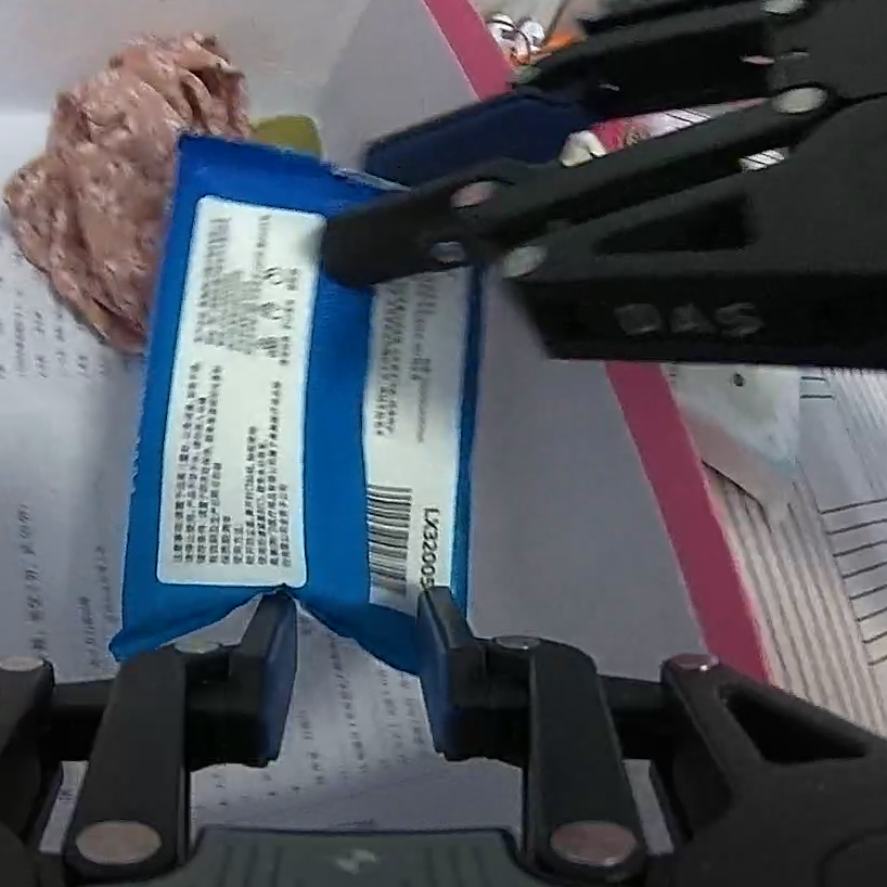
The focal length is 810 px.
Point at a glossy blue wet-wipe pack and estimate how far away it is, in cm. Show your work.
Location: (306, 410)
Edge pixels: (143, 395), (471, 435)
Span in pixels = √((471 − 143)² + (435 − 395)²) = 330 px
True span ≈ 7.1 cm
Distance from the camera = focal length × true span / span in pixels = 810 × 7.1 / 330 = 17.4 cm
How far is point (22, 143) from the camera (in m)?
0.26
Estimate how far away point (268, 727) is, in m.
0.10
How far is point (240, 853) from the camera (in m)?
0.06
